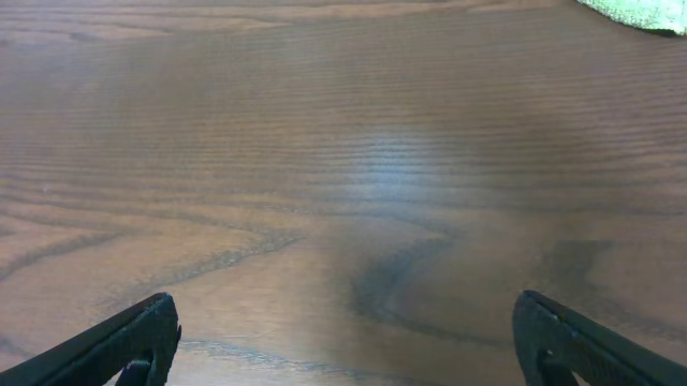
gripper advance to level with the green cloth near <652, 20>: 178 mm.
required lateral move for the green cloth near <652, 20>: Right.
